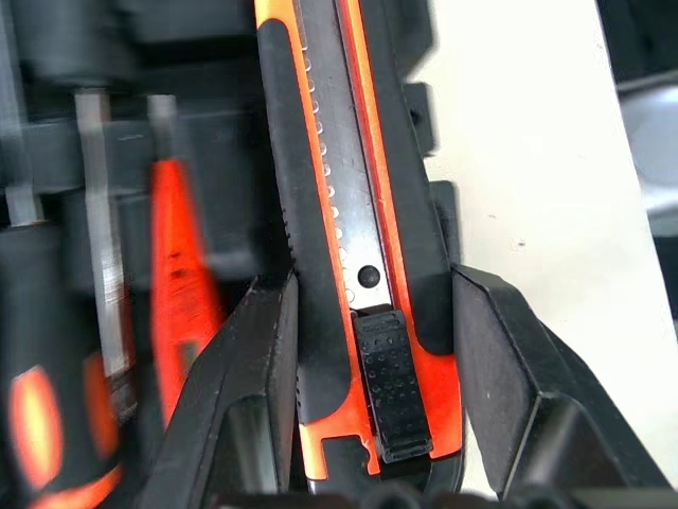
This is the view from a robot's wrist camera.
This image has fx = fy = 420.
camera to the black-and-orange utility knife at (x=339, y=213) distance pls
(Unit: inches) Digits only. 3.9
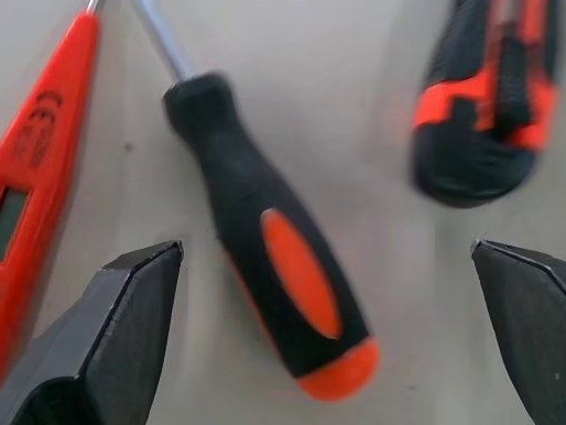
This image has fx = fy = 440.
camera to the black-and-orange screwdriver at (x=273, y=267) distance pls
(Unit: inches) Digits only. 3.9
